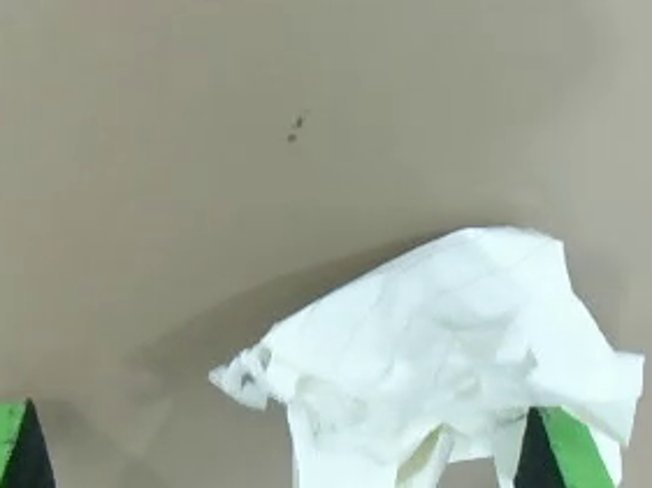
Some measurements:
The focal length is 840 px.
Tell me how far into the scene the crumpled white paper wad at pixel (428, 396) sits, measured from the camera. Reply in plain English.
Estimated at 13.9 cm.
Report the depth value at the surface at (91, 108). Reply in plain English.
Around 12.3 cm.
camera to the surface at (156, 173) distance pls
Reply in plain English.
It's about 12.9 cm away.
is the surface at (337, 54) further away than 30 cm from cam
No.
Find the depth of the surface at (15, 475). Reply in plain English.
I'd estimate 12.1 cm.
Quick check: how far is the crumpled white paper wad at pixel (428, 396) from the surface at (91, 108)? Reply in plain English.
Roughly 7.1 cm in a straight line.
Tell me how far into the scene the surface at (270, 161) sits, measured from the camera. Reply in plain English.
Roughly 13.2 cm from the viewpoint.
